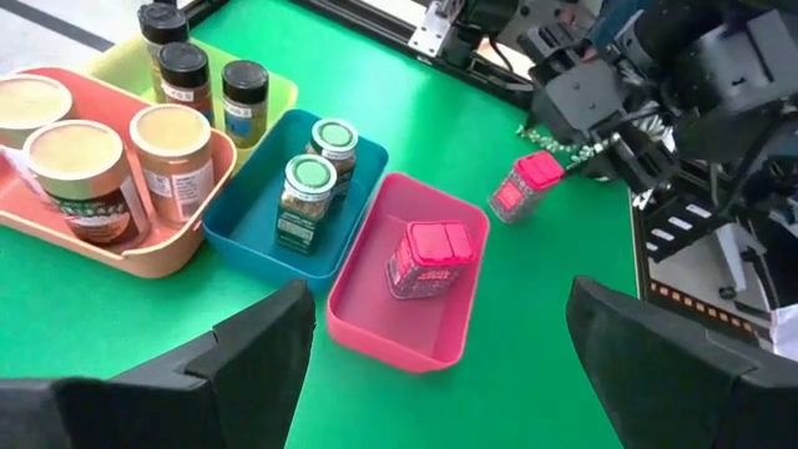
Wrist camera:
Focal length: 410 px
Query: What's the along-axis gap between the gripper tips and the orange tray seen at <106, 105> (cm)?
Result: 30.9
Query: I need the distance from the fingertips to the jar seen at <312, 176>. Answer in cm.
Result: 27.0
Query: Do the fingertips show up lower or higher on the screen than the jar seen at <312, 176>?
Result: lower
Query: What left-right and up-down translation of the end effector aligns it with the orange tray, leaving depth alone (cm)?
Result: left by 30.0 and up by 3.6
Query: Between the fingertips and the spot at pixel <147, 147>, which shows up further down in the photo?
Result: the fingertips
